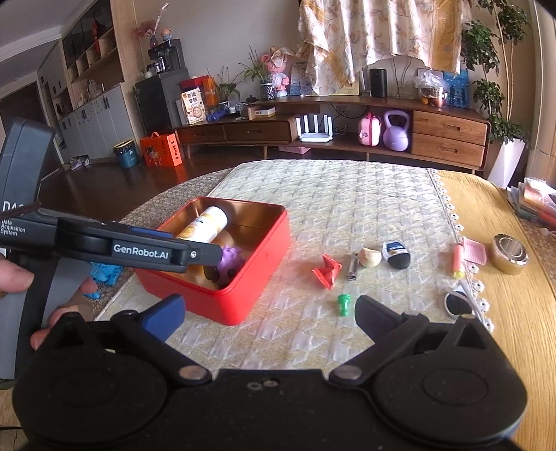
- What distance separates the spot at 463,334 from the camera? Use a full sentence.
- The distance from the camera to the spot at 463,334 is 0.2 feet.
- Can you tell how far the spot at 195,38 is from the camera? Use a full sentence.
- The z-distance from the camera to the spot at 195,38 is 6.3 feet.
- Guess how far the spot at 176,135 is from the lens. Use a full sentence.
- In camera coordinates, the spot at 176,135 has a depth of 7.3 feet.
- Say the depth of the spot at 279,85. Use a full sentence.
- The distance between the lens and the spot at 279,85 is 6.0 feet.
